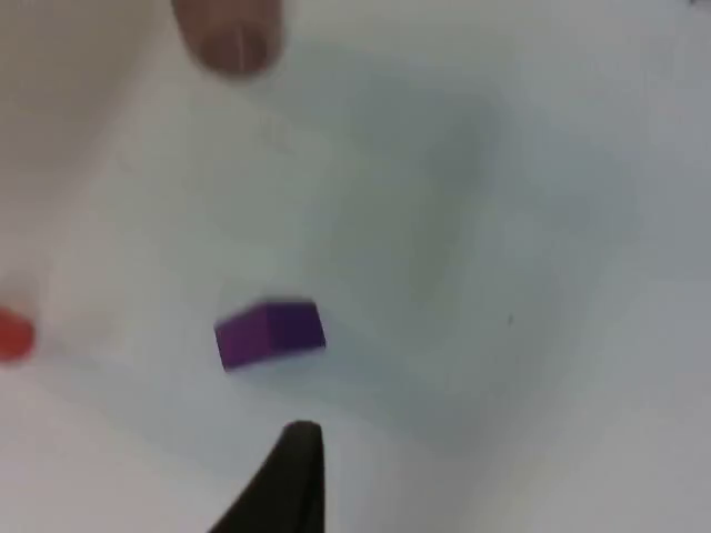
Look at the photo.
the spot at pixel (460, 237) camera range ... 0.404 m
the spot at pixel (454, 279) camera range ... 0.393 m
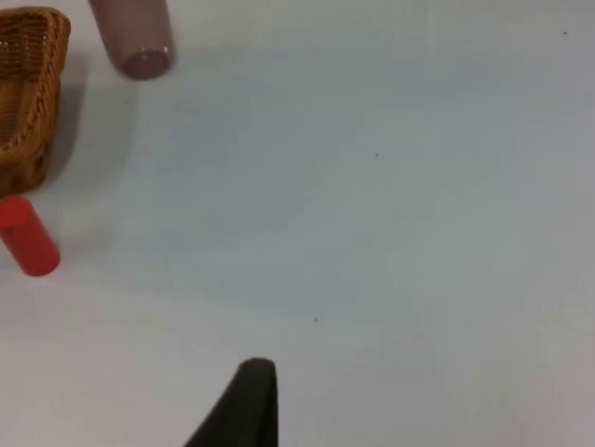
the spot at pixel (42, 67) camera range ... 0.530 m
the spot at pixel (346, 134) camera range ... 0.555 m
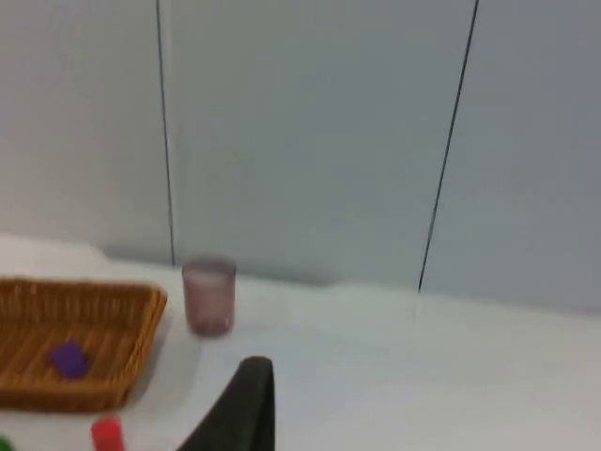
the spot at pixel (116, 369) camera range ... 0.679 m
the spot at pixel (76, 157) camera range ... 0.877 m
